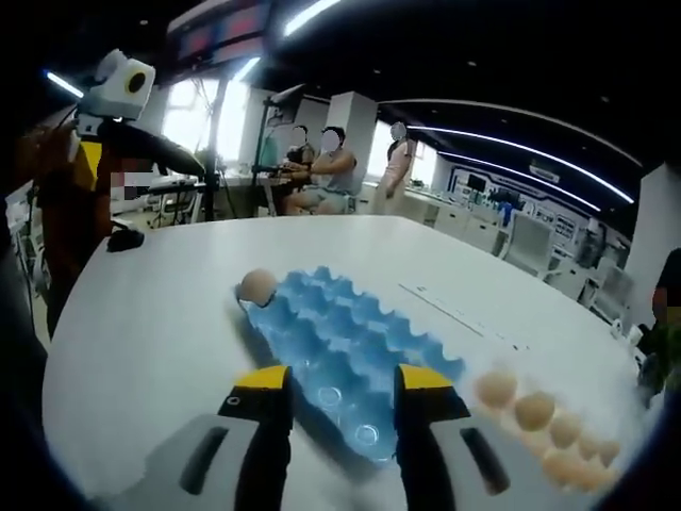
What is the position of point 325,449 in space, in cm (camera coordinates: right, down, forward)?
(-1.3, 13.7, 12.1)

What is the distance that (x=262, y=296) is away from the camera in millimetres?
230

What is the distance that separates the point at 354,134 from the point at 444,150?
356.5 cm

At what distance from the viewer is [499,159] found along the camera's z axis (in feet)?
15.974

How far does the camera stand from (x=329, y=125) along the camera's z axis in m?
4.005

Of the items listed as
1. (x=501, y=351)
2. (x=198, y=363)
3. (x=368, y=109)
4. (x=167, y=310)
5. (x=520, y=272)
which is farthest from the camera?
(x=368, y=109)

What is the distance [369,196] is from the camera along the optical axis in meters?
3.340

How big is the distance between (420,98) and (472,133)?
1691mm

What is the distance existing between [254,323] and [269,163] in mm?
1687

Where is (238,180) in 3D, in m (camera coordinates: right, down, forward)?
(-0.959, -0.757, 1.794)

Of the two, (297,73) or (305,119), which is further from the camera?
(305,119)

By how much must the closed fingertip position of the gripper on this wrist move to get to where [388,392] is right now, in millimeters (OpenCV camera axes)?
(23, 41, 17)

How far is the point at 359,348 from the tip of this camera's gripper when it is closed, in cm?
7.4

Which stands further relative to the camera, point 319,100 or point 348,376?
point 319,100

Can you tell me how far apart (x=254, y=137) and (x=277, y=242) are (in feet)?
14.907

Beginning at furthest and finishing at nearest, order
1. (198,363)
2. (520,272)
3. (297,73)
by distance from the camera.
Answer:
(297,73), (520,272), (198,363)

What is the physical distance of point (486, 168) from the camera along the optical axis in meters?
5.540

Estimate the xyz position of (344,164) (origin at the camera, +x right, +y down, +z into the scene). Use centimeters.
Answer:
(0.7, -96.1, 203.8)

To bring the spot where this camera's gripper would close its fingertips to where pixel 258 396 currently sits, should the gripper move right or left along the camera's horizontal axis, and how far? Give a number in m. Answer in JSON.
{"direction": "left", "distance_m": 0.045}

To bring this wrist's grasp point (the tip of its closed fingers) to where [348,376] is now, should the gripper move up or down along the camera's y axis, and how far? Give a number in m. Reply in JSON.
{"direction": "down", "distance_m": 0.037}

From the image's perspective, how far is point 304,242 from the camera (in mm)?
510

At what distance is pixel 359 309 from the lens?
0.850ft

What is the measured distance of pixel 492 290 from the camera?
0.449 meters

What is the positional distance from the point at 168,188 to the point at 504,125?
4.957m

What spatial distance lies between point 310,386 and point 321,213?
2.053 metres

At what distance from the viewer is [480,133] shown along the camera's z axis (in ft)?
12.350
